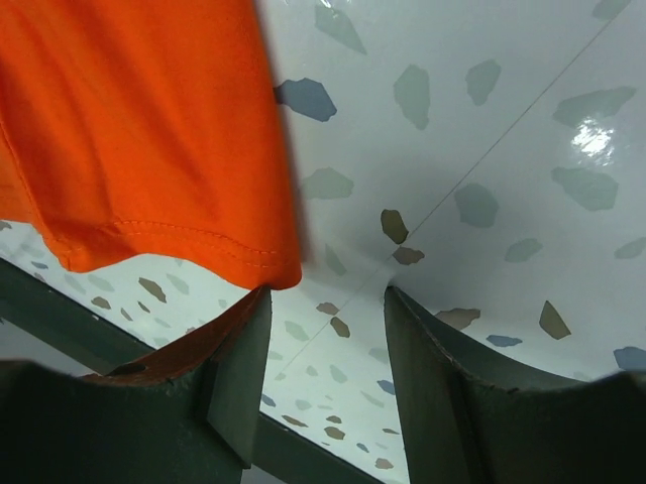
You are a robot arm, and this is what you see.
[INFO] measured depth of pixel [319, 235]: 14.4 centimetres
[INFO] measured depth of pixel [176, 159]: 13.7 centimetres
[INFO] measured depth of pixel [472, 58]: 8.8 centimetres
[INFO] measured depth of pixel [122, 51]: 11.6 centimetres
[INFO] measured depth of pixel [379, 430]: 23.3 centimetres
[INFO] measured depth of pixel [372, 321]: 16.6 centimetres
